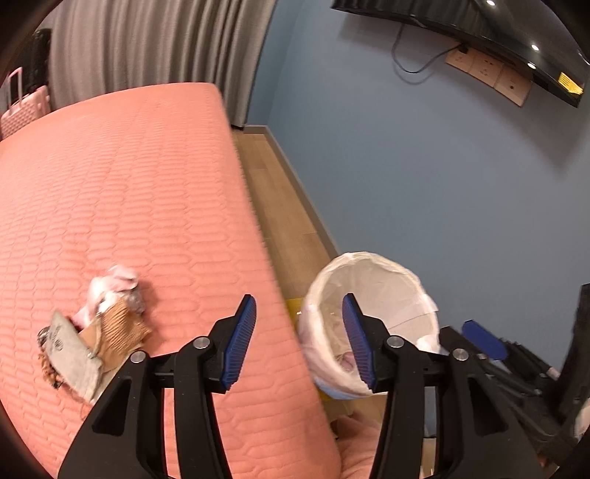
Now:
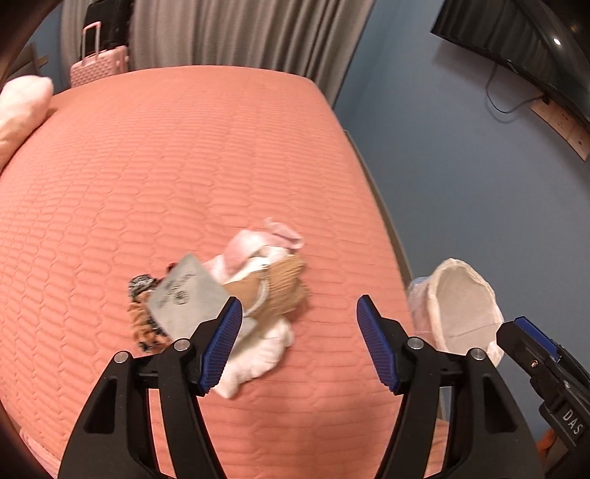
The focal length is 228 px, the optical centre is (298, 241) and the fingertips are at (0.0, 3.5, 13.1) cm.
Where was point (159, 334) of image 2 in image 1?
[57, 374]
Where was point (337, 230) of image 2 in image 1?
[194, 252]
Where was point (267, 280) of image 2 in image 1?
[100, 325]
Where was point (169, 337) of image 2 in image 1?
[62, 376]
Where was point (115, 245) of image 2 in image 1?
[31, 303]
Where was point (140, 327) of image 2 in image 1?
[45, 370]
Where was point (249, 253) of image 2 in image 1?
[96, 300]
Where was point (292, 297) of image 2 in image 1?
[129, 336]
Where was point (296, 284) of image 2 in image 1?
[128, 324]
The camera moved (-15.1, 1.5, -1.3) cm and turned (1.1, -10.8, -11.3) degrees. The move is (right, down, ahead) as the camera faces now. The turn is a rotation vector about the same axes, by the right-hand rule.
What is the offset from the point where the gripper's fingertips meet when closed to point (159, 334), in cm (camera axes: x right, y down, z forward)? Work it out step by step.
Match in image 1: (57, 374)
Lens distortion: too large to triangulate
Depth by eye ≈ 16.6 cm
Right of the camera ≈ -12.5 cm
Down from the camera ≈ 8.4 cm
From the fingertips = (right, down, depth) - fingertips = (-12.5, 8.4, 16.6) - (0.0, 3.5, 13.1) = (-12.5, 4.9, 3.5) cm
If I closed now, would that point be between the fingertips? no
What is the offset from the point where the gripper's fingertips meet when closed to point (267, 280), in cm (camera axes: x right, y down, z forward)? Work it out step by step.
Match in image 1: (100, 325)
Lens distortion: too large to triangulate
Depth by eye ≈ 20.2 cm
Right of the camera = (x - centre x) · depth / focal length = (267 - 298) · 20.2 / 228 = -2.7 cm
Down from the camera = (y - centre y) · depth / focal length = (280 - 241) · 20.2 / 228 = 3.5 cm
From the fingertips = (right, down, depth) - fingertips = (-2.7, 3.5, 20.2) - (0.0, 3.5, 13.1) = (-2.7, 0.0, 7.1) cm
If I closed now, would that point be between the fingertips? no
